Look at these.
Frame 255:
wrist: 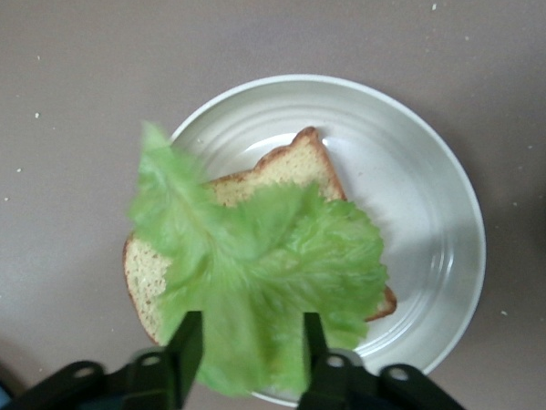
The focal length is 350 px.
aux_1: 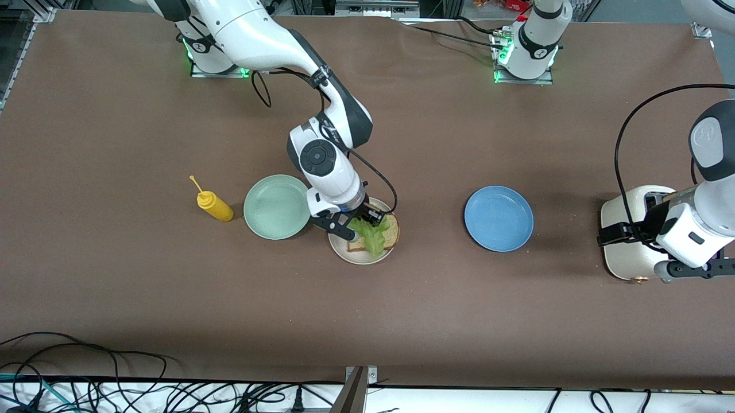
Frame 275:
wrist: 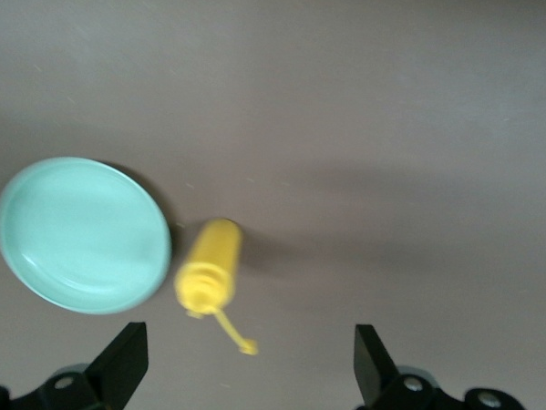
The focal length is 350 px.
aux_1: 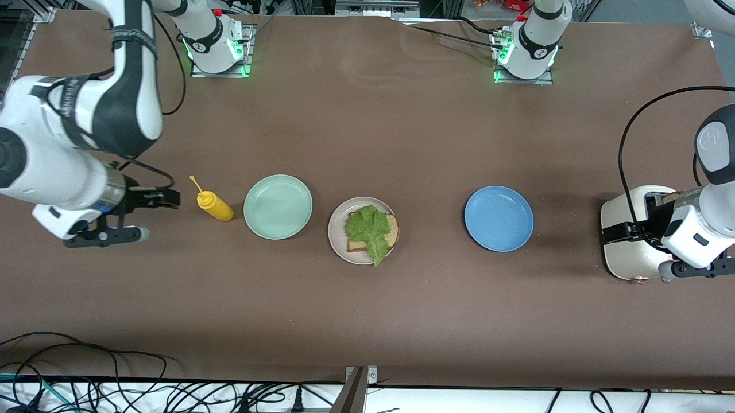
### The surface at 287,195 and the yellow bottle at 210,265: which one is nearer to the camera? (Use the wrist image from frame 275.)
The yellow bottle at 210,265

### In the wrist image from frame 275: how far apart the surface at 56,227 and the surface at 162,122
0.189 m

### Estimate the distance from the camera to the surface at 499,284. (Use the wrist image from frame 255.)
0.202 m

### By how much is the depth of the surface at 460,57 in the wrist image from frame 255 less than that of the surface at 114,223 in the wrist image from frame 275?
0.253 m

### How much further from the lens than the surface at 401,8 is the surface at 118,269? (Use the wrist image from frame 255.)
0.083 m

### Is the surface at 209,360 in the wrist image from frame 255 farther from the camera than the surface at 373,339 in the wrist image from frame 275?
Yes

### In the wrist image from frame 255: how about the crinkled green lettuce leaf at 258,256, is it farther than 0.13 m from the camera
Yes

